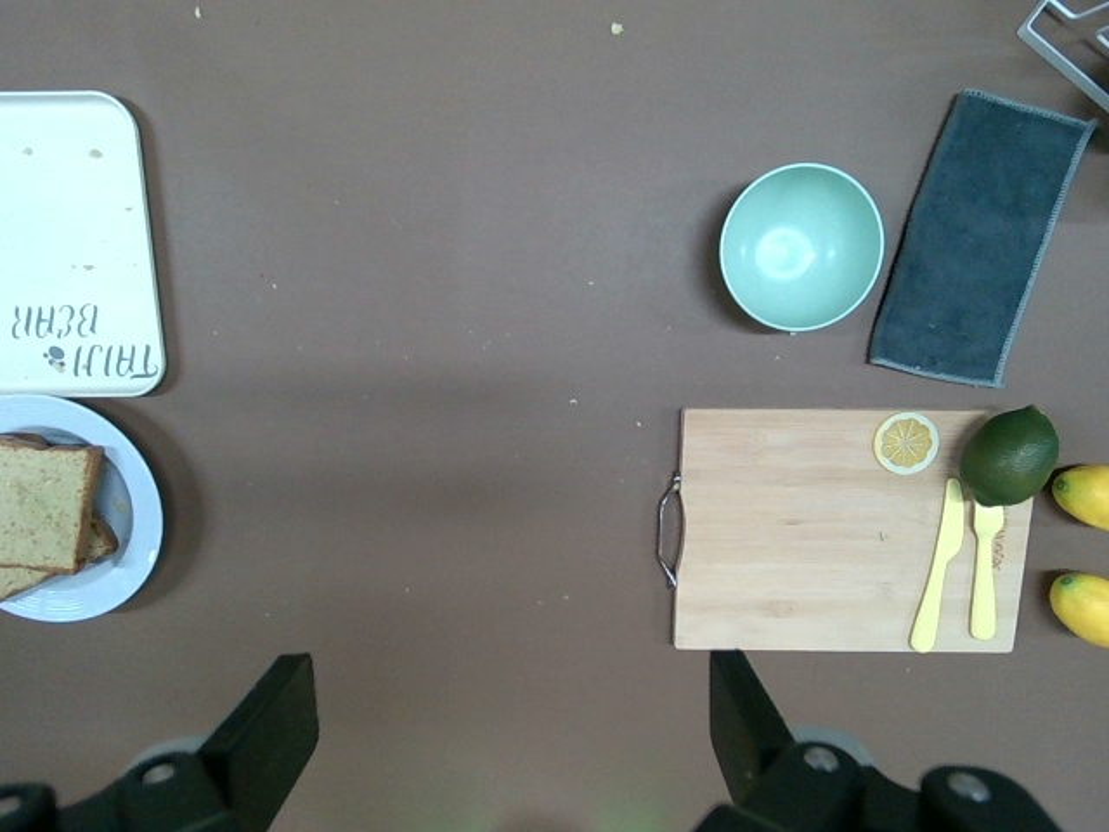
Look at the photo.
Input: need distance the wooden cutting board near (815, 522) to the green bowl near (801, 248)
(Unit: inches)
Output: It's about 10in.
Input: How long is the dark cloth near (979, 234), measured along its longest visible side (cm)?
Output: Roughly 24cm at its longest.
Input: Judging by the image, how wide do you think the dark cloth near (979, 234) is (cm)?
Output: About 13cm, judging by the image.
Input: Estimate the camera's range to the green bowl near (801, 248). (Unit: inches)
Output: The green bowl near (801, 248) sits about 23in away.
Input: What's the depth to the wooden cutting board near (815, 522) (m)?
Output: Somewhere near 0.62m.
